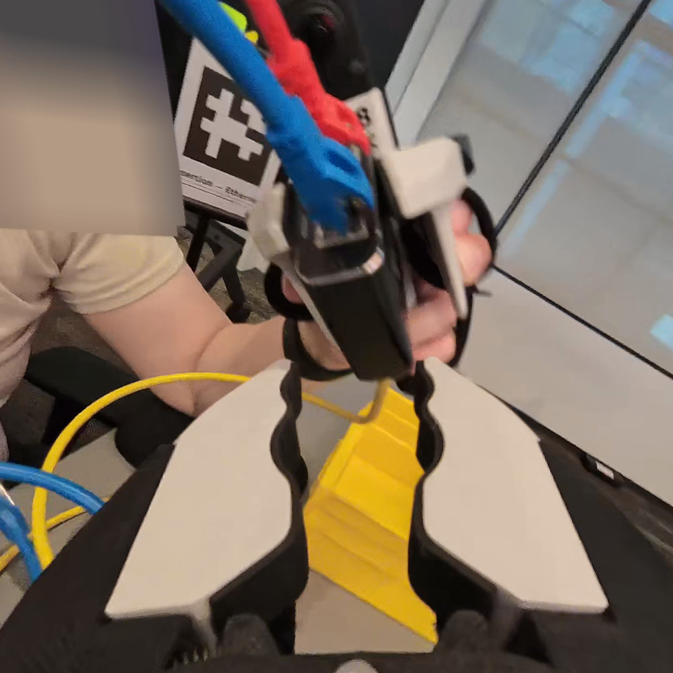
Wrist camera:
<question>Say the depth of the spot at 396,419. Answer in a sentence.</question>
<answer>The distance from the camera to the spot at 396,419 is 51.4 cm.</answer>
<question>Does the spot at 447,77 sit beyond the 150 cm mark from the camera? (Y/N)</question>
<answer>Y</answer>
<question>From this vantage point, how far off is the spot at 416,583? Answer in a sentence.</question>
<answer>Measured from the camera, the spot at 416,583 is 7.1 cm away.</answer>
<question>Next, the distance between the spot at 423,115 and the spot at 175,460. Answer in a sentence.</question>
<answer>The straight-line distance between the spot at 423,115 and the spot at 175,460 is 295.5 cm.</answer>
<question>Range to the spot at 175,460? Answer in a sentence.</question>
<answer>The spot at 175,460 appears at a camera distance of 8.9 cm.</answer>
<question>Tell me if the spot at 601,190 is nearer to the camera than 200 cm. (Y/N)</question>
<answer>N</answer>
